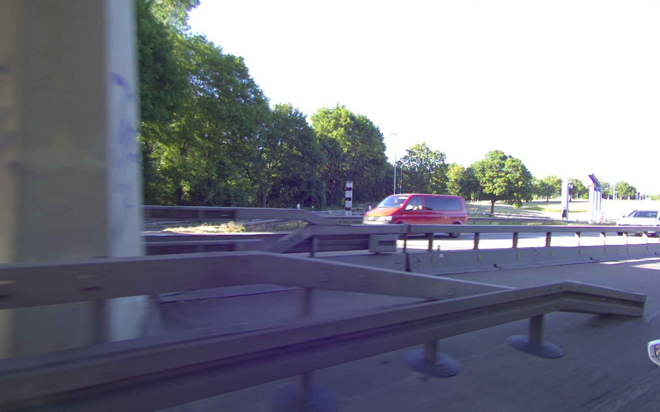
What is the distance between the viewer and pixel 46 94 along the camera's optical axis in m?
2.51

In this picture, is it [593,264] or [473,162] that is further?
[473,162]

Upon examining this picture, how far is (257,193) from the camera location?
39.4 meters

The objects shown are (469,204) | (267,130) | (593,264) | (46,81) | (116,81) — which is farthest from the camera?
(267,130)

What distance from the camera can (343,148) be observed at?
4967cm

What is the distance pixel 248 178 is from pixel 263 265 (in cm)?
3099

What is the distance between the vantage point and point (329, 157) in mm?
46091

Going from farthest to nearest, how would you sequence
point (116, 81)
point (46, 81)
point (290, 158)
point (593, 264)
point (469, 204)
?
point (290, 158), point (469, 204), point (593, 264), point (116, 81), point (46, 81)

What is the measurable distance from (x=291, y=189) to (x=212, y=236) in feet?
116

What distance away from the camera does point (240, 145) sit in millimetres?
29763

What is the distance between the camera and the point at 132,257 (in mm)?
3184

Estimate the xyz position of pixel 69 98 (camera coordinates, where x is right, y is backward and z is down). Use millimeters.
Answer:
(-1968, -2610, -784)

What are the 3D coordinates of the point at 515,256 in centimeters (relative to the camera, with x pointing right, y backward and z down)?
(438, -804, 114)

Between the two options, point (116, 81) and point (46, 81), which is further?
point (116, 81)

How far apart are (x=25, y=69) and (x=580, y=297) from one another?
18.9 feet

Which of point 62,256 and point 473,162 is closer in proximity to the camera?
point 62,256

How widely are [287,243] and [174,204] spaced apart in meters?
1.69

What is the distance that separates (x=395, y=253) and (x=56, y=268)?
5.85 meters

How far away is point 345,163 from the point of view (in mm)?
51660

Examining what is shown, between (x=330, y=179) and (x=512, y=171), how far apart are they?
39.2 m

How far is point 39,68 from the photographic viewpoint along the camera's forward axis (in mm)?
2498

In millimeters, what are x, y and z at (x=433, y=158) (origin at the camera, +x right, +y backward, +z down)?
(21974, -72750, -9841)

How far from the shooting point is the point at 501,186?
6958 cm
